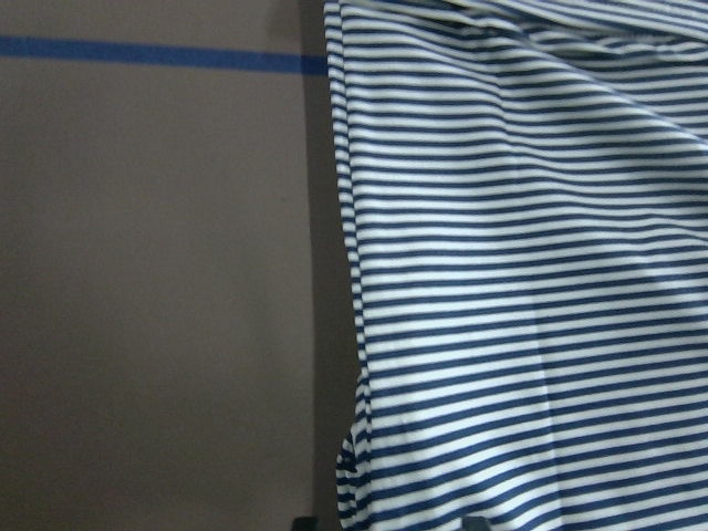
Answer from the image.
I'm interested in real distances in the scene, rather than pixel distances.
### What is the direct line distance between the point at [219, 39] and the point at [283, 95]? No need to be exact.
Somewhere around 4cm.

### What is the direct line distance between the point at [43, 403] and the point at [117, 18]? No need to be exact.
Somewhere around 17cm.

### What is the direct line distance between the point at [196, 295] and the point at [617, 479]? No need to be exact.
Somewhere around 19cm.

